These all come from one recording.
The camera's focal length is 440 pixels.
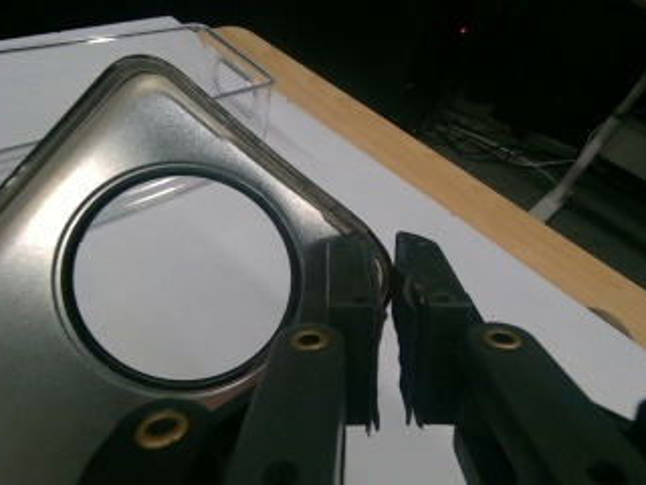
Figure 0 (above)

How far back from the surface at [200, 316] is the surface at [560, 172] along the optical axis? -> 1517 millimetres
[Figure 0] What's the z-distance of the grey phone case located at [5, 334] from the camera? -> 100 millimetres
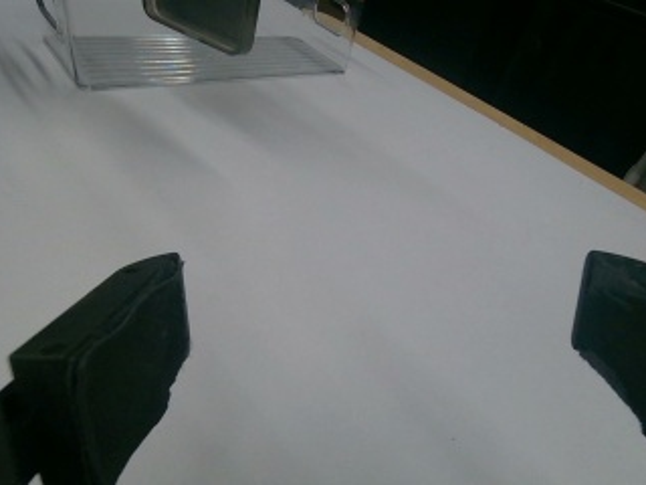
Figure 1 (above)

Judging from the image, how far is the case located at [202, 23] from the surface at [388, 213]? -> 149 millimetres
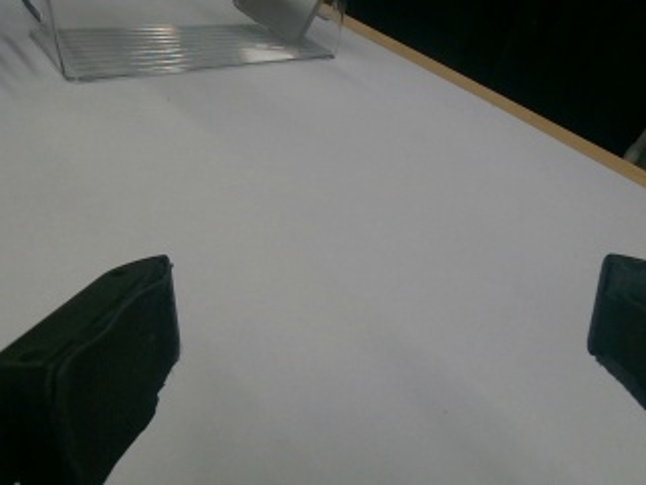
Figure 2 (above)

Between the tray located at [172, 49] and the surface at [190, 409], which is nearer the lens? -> The surface at [190, 409]
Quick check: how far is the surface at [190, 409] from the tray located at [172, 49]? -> 325 millimetres
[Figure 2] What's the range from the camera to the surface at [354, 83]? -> 409 millimetres
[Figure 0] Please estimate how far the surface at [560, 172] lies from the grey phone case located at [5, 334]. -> 2006 millimetres
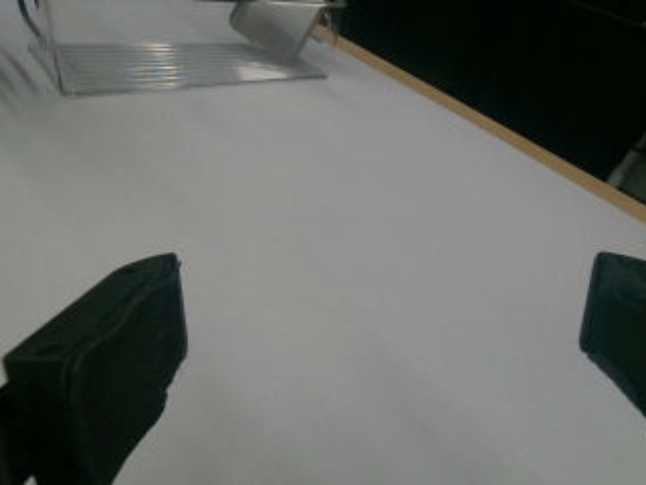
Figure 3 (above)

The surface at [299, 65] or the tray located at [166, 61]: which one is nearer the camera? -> The tray located at [166, 61]
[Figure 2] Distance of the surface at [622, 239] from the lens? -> 294 millimetres
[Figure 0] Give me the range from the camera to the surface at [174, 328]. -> 252 millimetres
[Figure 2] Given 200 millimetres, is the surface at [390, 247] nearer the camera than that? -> Nope
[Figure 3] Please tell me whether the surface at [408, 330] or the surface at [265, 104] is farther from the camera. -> The surface at [265, 104]
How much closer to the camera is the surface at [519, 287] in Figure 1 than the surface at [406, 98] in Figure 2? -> 154 millimetres
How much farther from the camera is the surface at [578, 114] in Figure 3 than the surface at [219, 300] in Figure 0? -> 1451 millimetres
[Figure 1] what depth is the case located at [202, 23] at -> 223 millimetres
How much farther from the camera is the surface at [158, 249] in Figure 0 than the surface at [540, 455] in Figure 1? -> 113 millimetres
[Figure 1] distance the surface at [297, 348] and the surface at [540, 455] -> 109 millimetres
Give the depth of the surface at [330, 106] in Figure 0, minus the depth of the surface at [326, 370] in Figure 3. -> 300 millimetres
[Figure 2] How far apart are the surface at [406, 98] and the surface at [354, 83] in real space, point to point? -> 51 millimetres
